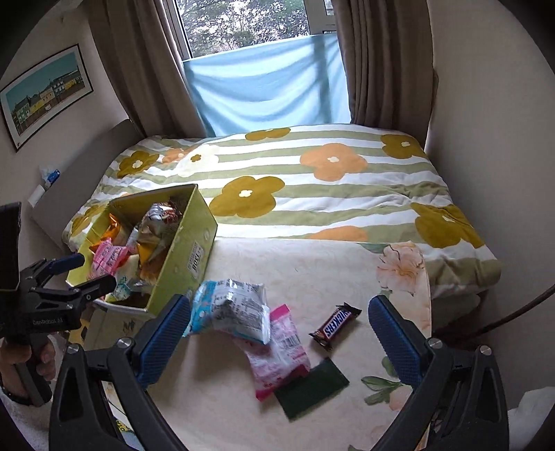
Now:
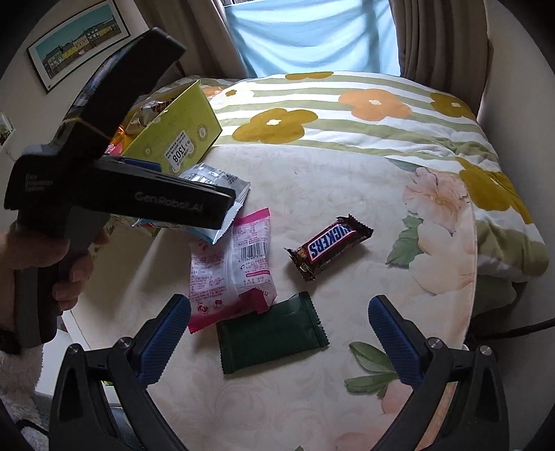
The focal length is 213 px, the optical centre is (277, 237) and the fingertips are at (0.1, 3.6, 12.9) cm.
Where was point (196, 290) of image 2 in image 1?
[260, 375]
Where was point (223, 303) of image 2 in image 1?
[282, 378]
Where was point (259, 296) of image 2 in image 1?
[302, 367]
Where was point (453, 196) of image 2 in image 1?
[412, 265]
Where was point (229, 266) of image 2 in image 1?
[278, 354]
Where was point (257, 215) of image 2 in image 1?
[279, 312]
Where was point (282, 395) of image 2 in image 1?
[330, 418]
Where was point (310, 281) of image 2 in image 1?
[329, 350]
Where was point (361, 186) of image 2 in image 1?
[346, 274]
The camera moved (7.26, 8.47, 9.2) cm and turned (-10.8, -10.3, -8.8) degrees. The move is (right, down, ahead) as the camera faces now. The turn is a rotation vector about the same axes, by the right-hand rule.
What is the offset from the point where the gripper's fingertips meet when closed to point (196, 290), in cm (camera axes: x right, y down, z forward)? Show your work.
In image 1: (260, 375)
Lens distortion: noticeable, but triangulation still works here
Without the rotation = (260, 375) rotated by (10.8, 10.3, 8.8) degrees = (282, 322)
Parallax in x = 282 - 196 = 86 px
Pixels from centre = 282 - 277 = 5 px
Depth = (focal length × move right - pixels from centre × move ahead) / parallax = (213 × 7.26 - 5 × 9.2) / 86 = (1546.38 - 46) / 86 = 1500.38 / 86 = 17.4 cm
Right of the camera ≈ -7.1 cm
Down from the camera ≈ 4.7 cm
Offset = (right, down, depth) - fingertips = (-7.1, 4.7, 17.4) - (0.1, 3.6, 12.9) = (-7.2, 1.1, 4.5) cm
Between the fingers? no
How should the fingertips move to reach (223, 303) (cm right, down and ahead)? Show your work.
In image 1: (282, 378)
Lens distortion: noticeable, but triangulation still works here
Without the rotation = (282, 378) rotated by (10.8, 10.3, 8.8) degrees = (301, 329)
Parallax in x = 301 - 223 = 78 px
Pixels from centre = 301 - 277 = 24 px
Depth = (focal length × move right - pixels from centre × move ahead) / parallax = (213 × 7.26 - 24 × 9.2) / 78 = (1546.38 - 220.8) / 78 = 1325.58 / 78 = 17.0 cm
Right of the camera ≈ -4.6 cm
Down from the camera ≈ 5.6 cm
Offset = (right, down, depth) - fingertips = (-4.6, 5.6, 17.0) - (0.1, 3.6, 12.9) = (-4.7, 2.0, 4.1) cm
Between the fingers? no
